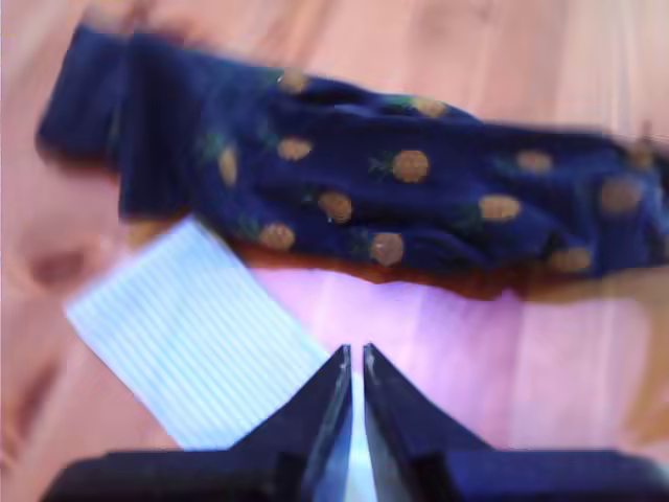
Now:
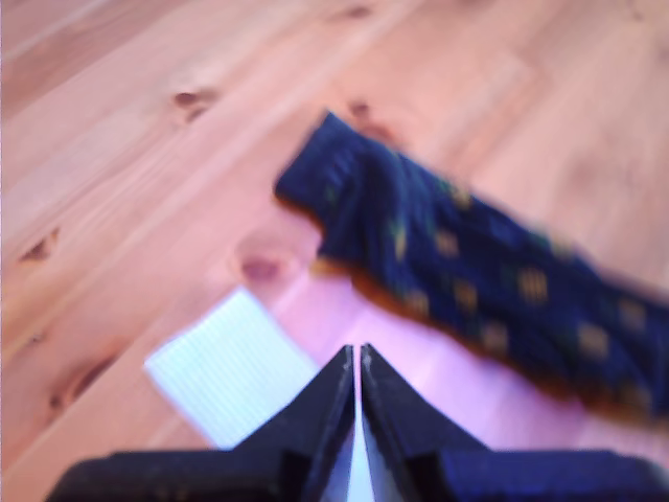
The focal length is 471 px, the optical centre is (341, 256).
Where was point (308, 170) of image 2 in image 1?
[81, 108]
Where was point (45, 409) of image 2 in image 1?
out of view
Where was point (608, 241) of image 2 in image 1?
[485, 89]
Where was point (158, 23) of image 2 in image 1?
out of view
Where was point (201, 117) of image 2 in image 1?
out of view
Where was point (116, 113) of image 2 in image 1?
out of view
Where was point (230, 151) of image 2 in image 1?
out of view
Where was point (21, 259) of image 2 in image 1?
out of view
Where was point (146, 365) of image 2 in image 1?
out of view
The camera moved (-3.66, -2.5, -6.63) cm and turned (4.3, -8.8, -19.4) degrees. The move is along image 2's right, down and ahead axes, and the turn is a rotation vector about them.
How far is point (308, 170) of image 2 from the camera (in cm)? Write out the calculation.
Match in image 1: (81, 108)
Lens distortion: small
Without the rotation = (81, 108) rotated by (-4.3, 8.8, 19.4) degrees = (224, 94)
Shift in x = 224 - 308 = -84 px
Pixels from centre = 224 - 341 = -117 px
Depth = (focal length * move right - pixels from centre * move ahead) / shift = (471 * (-3.66) - (-117) * (-6.63)) / (-84) = (-1723.86 - 775.71) / (-84) = -2499.57 / (-84) = 29.8 cm
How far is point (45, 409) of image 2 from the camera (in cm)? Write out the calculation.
Match in image 1: out of view, so can't triangulate
Depth by eye ≈ 25.3 cm
